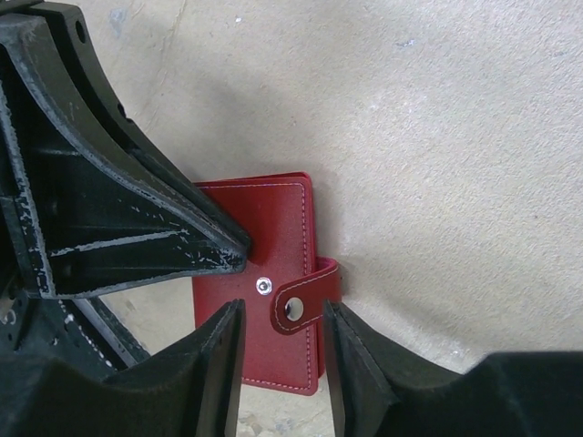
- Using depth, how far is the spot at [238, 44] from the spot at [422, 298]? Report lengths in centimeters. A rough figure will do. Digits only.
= 16
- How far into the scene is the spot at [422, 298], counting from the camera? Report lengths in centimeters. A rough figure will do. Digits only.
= 17
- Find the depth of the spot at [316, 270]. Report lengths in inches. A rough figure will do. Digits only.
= 7
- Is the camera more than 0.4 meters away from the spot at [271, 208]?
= no
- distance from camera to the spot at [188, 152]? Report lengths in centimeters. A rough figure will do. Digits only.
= 23
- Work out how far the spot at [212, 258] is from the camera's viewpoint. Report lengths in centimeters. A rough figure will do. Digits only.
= 17
